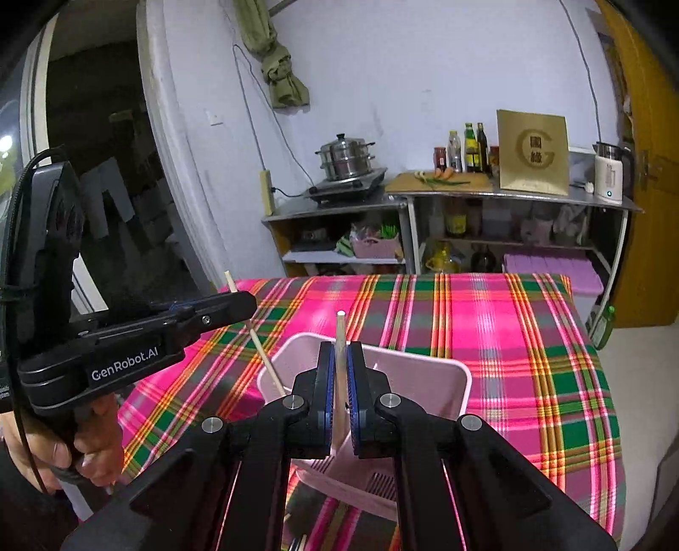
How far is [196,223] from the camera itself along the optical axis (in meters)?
1.042

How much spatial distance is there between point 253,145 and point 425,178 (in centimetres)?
85.6

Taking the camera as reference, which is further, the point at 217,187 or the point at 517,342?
the point at 217,187

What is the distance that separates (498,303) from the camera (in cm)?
37.5

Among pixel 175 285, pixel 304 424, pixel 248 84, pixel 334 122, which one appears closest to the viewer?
pixel 304 424

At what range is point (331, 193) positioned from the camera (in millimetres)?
1098

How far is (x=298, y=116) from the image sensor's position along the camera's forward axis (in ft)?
4.473

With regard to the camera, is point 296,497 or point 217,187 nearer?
point 296,497

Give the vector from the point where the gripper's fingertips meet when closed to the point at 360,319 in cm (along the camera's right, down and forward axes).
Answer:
(3.7, 2.2, 30.2)

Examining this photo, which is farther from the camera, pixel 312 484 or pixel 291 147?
pixel 291 147

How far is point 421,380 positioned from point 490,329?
9.05 inches

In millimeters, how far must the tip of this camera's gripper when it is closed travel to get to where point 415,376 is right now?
80

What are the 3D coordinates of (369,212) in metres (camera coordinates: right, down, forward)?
(0.147, -0.332, 1.167)

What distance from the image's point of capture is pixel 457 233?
1.249m

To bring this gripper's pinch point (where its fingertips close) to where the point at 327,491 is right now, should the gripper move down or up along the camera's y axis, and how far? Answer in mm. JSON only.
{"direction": "down", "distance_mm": 167}

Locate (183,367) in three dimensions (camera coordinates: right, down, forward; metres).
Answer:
(-0.292, 0.158, 0.415)

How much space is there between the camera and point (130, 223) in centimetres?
218.9

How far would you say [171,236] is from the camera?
2.196 meters

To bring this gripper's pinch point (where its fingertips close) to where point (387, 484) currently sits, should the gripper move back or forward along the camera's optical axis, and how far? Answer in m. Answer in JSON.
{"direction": "forward", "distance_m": 0.067}

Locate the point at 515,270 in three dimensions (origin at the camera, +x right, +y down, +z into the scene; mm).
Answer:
(820, -65, 1002)

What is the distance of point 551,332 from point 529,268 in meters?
0.916

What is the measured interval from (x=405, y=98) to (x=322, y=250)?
94.9 centimetres

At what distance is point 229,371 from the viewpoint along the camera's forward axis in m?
0.389

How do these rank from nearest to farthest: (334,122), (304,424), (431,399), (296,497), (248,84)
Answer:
(304,424), (431,399), (296,497), (248,84), (334,122)

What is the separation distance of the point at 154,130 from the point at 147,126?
1.791 m

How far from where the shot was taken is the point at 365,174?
114.3 centimetres

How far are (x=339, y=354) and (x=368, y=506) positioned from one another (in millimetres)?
183
